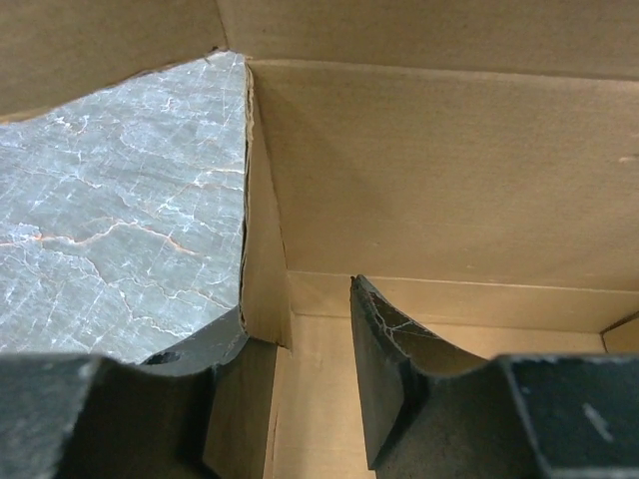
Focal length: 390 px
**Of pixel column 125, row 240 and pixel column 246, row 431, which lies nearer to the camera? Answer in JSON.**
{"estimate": "pixel column 246, row 431"}

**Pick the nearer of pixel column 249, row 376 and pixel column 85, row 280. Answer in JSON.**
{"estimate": "pixel column 249, row 376"}

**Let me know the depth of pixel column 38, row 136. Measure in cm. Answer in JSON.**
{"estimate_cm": 38.7}

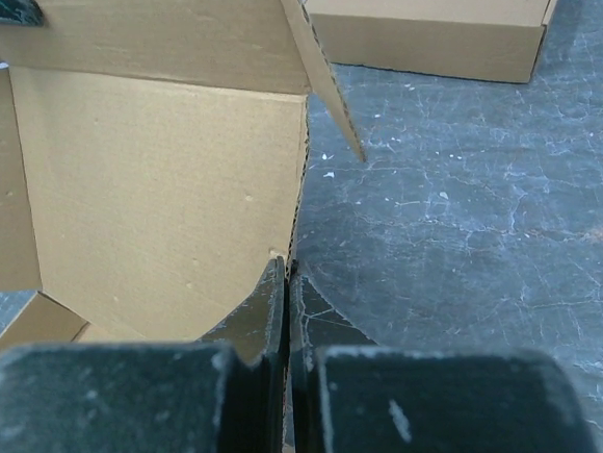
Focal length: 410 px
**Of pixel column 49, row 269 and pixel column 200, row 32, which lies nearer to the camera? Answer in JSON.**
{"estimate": "pixel column 200, row 32"}

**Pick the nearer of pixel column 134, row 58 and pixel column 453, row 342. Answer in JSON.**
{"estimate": "pixel column 134, row 58"}

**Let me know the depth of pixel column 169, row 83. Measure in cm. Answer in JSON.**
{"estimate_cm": 18.8}

